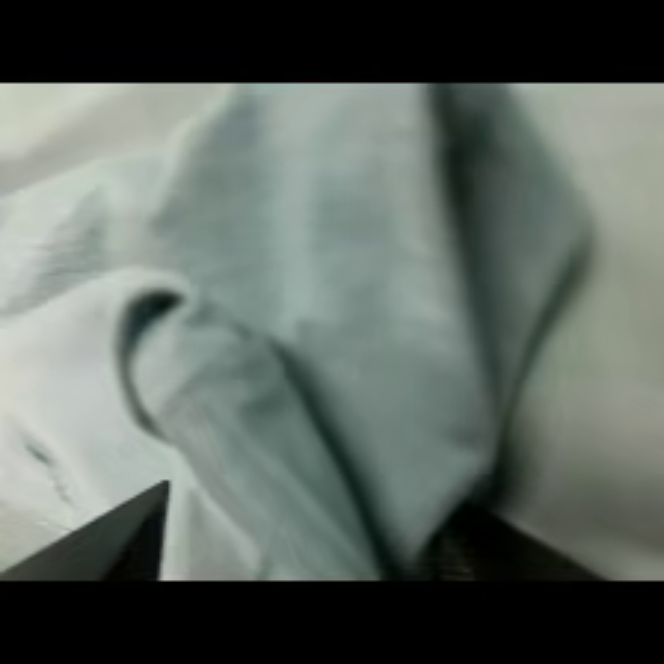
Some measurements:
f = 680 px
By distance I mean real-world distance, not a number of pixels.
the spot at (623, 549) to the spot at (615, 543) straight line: 0.2 cm
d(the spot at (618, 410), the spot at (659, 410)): 0.8 cm
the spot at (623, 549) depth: 14.4 cm
